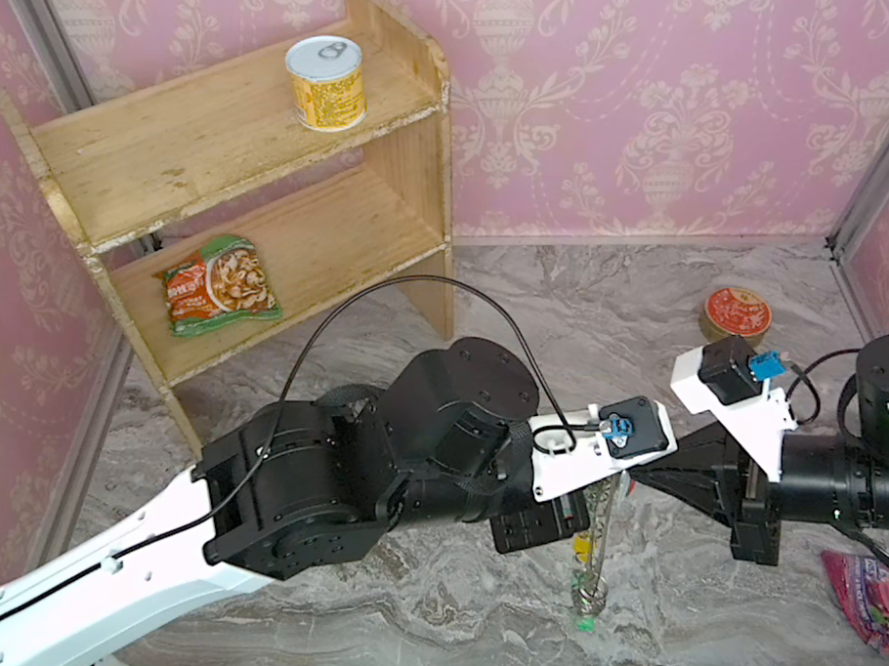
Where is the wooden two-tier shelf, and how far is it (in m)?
(144, 181), 0.693 m
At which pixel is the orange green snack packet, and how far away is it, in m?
(226, 281), 0.872 m
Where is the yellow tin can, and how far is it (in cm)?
(326, 71), 70.7 cm
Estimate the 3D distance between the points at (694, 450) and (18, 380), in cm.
84.5
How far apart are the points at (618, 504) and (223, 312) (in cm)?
54.9
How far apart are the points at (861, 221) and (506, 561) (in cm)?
81.7
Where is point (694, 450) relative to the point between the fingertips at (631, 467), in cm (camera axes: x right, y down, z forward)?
3.2, -2.1, -4.3
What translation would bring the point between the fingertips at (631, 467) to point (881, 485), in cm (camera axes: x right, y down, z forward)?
12.4, -1.2, -10.5
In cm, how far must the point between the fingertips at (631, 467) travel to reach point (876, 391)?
19.0
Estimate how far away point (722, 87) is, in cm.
105.0
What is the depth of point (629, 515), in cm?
92.0
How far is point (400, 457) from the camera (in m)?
0.38
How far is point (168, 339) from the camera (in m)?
0.83
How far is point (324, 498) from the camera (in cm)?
36.1
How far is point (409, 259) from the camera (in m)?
0.93
